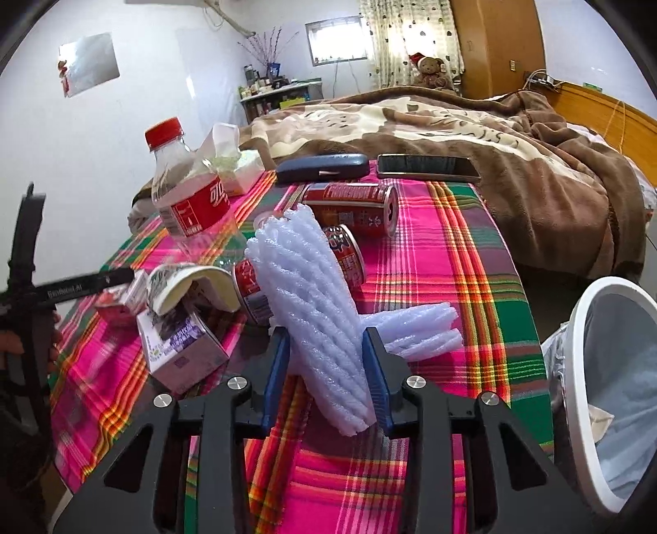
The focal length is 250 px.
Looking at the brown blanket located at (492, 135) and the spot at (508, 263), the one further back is the brown blanket located at (492, 135).
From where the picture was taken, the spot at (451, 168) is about 31.7 centimeters away.
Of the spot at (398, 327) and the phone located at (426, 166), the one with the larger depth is the phone located at (426, 166).
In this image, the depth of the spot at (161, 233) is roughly 35.4 centimeters.
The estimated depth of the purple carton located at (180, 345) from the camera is 13.7 centimeters.
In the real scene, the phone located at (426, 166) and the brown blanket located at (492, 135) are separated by 48.7 centimeters, point to point.
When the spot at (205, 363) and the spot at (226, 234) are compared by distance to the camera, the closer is the spot at (205, 363).
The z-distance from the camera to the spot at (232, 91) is 178.8 centimeters.
